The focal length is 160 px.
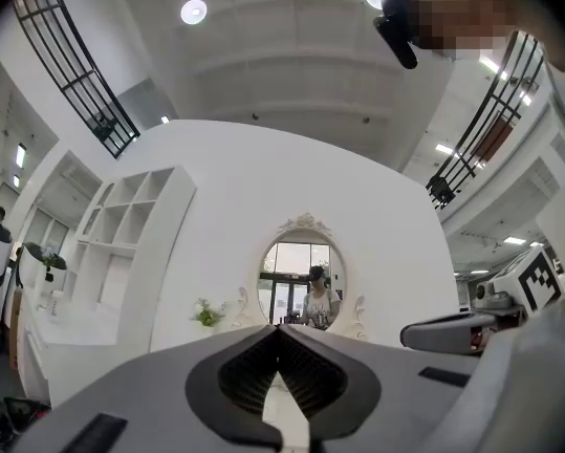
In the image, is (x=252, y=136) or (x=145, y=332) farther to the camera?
(x=252, y=136)

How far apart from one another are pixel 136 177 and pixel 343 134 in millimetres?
5109

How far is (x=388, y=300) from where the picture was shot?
2.195 feet

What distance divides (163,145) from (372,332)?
2837 millimetres

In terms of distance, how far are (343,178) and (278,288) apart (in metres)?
0.898

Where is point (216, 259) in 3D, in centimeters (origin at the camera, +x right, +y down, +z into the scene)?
(-38.4, 18.8, 85.9)

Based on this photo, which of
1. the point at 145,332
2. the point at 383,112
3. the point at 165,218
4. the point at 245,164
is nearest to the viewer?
the point at 145,332

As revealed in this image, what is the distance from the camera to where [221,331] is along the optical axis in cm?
64.9

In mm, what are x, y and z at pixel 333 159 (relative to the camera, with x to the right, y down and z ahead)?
(425, -557, 1253)

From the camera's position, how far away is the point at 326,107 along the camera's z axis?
12.632 feet

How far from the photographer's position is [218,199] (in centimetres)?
109.6

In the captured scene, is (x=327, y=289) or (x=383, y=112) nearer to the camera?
(x=327, y=289)

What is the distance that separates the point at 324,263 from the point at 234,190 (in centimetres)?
80.7

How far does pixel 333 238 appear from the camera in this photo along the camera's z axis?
858 millimetres

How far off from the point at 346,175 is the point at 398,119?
4.509m

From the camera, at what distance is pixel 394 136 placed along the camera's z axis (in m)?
3.896

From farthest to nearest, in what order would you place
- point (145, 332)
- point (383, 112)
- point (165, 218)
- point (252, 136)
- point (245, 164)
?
1. point (383, 112)
2. point (252, 136)
3. point (245, 164)
4. point (165, 218)
5. point (145, 332)

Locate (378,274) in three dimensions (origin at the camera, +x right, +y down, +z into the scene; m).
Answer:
(0.515, 0.243, 0.744)

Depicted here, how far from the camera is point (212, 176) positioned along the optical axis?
1241 mm

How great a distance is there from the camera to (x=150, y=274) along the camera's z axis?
0.721 m

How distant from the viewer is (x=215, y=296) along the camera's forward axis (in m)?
0.749

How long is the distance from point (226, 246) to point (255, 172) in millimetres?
643

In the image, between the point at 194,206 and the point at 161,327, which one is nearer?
the point at 161,327
